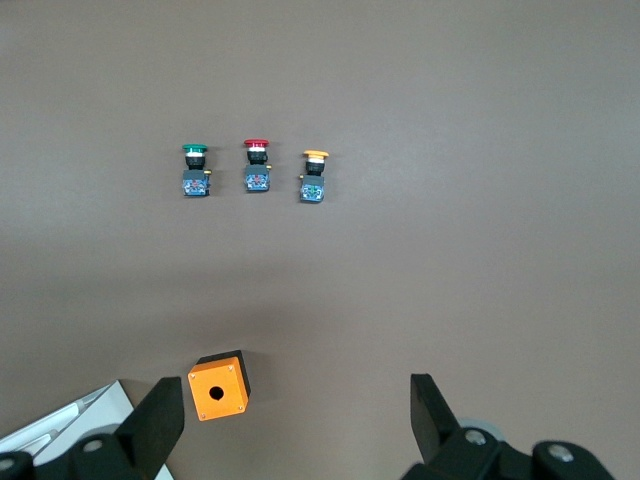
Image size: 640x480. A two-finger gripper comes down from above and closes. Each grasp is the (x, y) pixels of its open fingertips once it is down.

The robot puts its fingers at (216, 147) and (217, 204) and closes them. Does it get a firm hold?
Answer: No

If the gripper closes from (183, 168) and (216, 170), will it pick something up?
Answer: Yes

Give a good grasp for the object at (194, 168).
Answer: [[181, 170], [217, 171]]

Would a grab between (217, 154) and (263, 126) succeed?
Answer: No

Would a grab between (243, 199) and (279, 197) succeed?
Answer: No

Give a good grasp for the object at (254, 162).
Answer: [[242, 166], [277, 165]]

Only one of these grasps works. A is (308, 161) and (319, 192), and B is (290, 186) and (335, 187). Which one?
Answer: B

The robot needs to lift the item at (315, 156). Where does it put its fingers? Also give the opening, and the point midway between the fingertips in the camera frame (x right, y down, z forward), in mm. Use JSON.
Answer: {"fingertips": [[297, 175], [329, 179]], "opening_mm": 51, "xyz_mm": [-14, -102, 614]}

